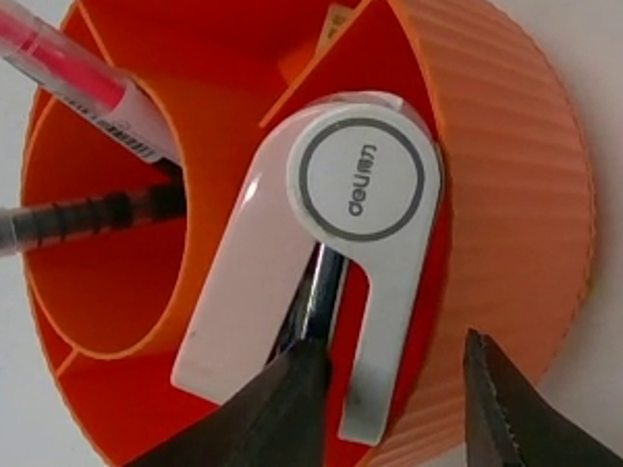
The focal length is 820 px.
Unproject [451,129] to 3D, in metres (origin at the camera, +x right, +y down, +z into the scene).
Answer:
(0.026, -0.019, 0.150)

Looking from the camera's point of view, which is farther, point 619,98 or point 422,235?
point 619,98

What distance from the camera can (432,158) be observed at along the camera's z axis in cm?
13.7

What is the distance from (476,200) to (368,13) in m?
0.045

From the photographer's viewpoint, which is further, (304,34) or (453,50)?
(304,34)

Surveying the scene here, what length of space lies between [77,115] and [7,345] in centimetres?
28.5

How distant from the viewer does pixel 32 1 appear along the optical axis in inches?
16.88

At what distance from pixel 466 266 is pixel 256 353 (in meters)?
0.042

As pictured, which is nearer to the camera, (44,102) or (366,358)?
(366,358)

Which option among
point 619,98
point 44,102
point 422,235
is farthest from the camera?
point 619,98

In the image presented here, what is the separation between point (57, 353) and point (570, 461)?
186mm

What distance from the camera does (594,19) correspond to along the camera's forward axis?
228 millimetres

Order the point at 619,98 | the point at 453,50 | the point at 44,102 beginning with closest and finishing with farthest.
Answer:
the point at 453,50 → the point at 44,102 → the point at 619,98

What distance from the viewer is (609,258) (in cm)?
22.6

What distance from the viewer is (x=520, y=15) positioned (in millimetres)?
245

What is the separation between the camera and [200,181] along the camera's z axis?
167mm

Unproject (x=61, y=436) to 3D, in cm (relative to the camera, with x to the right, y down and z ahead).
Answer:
(-12.1, 9.9, 41.7)

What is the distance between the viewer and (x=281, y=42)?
0.874 feet

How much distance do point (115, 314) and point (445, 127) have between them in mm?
94

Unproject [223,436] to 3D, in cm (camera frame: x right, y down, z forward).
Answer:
(-1.0, 2.4, 9.8)

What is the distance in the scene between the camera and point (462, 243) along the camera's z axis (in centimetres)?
15.0

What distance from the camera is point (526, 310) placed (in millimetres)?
177

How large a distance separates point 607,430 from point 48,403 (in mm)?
292
